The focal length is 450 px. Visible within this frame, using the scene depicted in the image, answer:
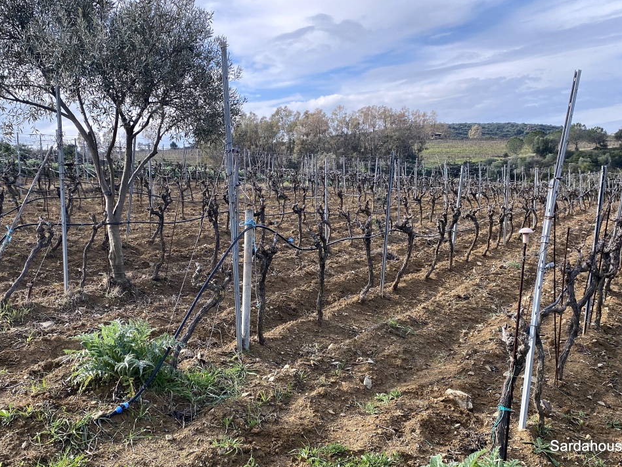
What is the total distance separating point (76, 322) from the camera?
5517 mm

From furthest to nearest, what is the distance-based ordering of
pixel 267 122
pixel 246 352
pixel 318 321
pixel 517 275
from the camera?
pixel 267 122 → pixel 517 275 → pixel 318 321 → pixel 246 352

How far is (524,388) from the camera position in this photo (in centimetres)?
373

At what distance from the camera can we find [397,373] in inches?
194

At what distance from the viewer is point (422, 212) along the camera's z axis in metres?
20.4

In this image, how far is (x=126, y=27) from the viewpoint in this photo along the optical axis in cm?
580

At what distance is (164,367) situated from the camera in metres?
4.00

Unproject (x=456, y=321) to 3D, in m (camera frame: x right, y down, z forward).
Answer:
(2.05, 1.26, 6.59)

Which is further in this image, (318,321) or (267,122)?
(267,122)

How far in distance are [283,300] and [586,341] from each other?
394 centimetres

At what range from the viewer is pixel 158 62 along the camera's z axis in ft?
19.6

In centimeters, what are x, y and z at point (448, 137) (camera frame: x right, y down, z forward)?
(2424, -1695, 8188)

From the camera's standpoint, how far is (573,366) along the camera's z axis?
5.12 meters

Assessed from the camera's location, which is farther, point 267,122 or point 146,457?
point 267,122

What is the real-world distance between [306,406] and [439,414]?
113cm

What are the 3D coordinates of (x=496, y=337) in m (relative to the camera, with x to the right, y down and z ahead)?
(2.34, 1.31, 5.90)

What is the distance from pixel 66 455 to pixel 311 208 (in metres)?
16.3

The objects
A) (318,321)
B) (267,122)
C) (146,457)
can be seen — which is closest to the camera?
(146,457)

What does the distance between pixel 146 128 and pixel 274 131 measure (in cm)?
4416

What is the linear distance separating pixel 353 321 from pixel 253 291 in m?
1.72

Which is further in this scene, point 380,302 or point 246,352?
point 380,302

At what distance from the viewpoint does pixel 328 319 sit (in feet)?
20.6

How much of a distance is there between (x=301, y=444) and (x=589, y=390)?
3.03 metres
